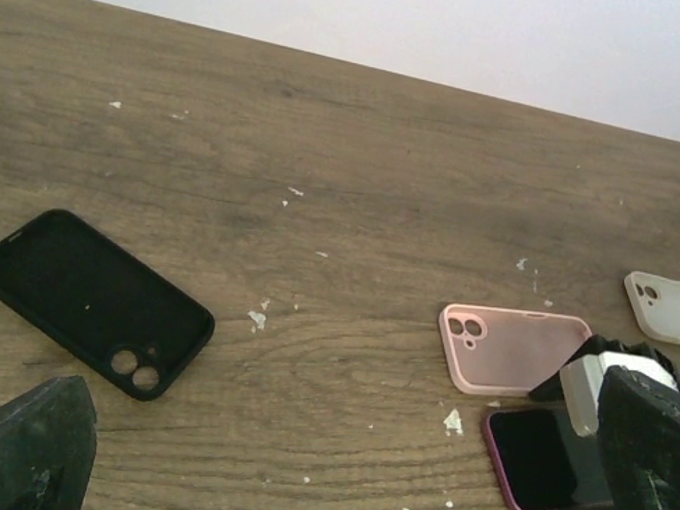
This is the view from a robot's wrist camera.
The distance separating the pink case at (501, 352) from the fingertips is 39.9 cm.
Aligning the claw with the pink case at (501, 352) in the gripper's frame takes 13.4 cm to the right and 23.3 cm down.
